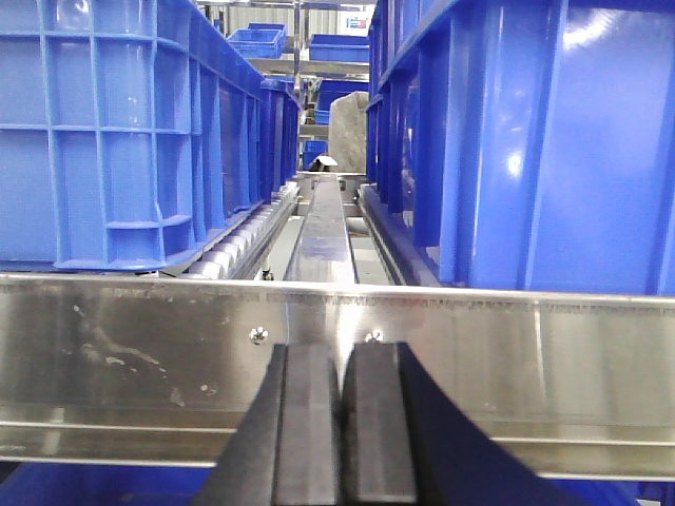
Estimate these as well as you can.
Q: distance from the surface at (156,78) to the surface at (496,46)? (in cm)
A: Around 18.1 cm, point to point.
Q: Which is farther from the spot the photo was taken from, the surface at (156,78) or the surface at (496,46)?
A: It would be the surface at (156,78).
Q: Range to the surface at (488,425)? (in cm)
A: The depth is 25.5 cm.
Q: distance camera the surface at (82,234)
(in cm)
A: I'd estimate 29.0 cm.
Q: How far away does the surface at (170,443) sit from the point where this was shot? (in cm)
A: Maybe 25.5 cm.
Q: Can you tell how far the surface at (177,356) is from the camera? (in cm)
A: It's roughly 25.1 cm from the lens.
